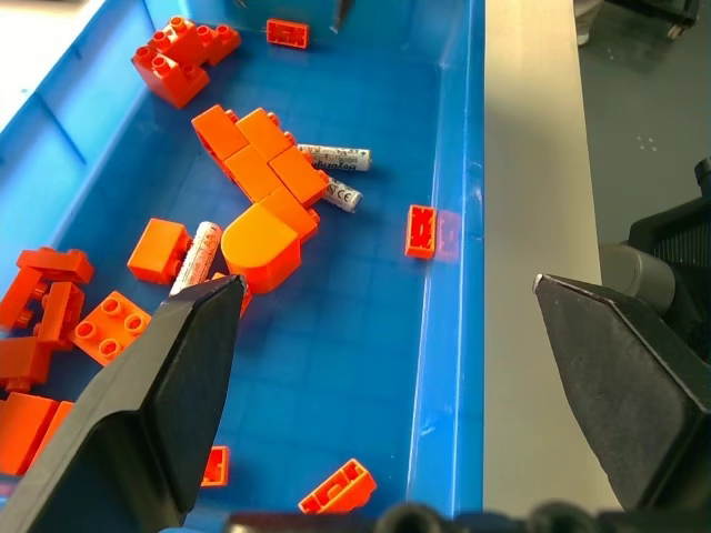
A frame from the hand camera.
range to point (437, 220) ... 24 cm
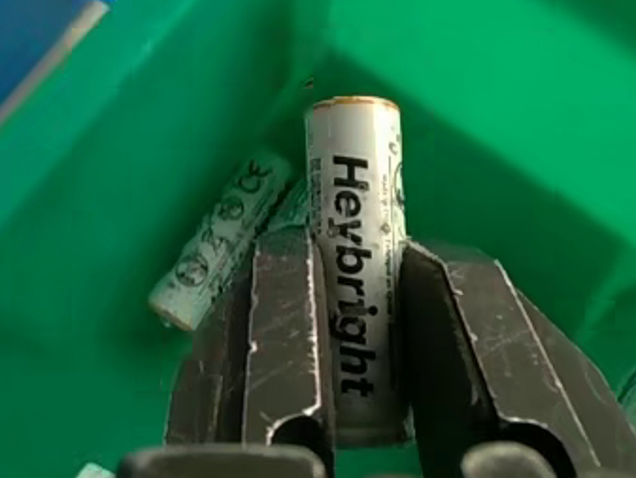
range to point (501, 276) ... 9 cm
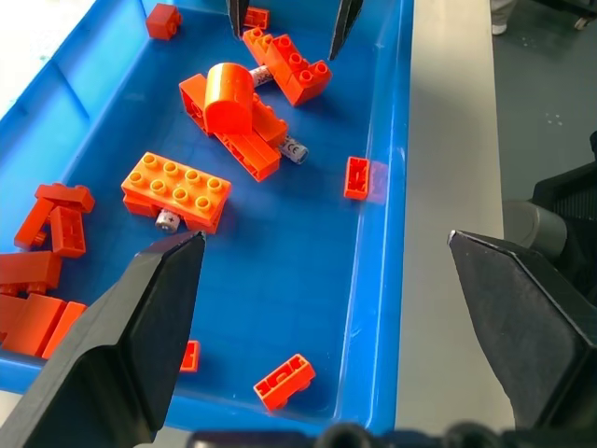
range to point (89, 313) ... 6 cm
